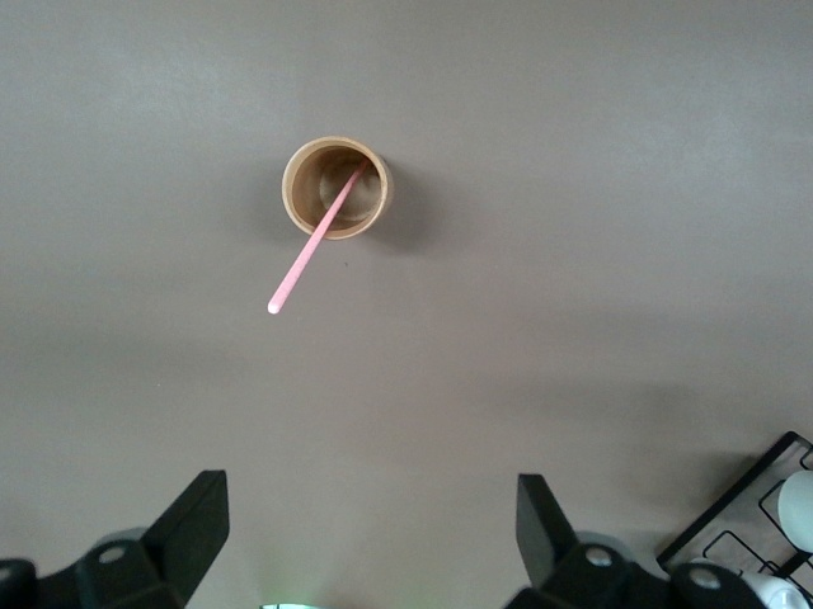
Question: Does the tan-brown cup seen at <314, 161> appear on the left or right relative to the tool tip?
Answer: left

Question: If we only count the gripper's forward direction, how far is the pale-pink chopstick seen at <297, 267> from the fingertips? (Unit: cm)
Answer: 19.5

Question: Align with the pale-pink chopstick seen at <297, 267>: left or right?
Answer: left

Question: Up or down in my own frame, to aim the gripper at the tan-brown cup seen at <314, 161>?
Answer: up

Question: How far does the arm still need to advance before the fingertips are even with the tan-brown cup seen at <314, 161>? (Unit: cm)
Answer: 27.7

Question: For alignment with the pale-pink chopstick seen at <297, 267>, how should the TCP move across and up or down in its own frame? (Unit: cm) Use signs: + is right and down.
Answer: (-6.7, -6.6)

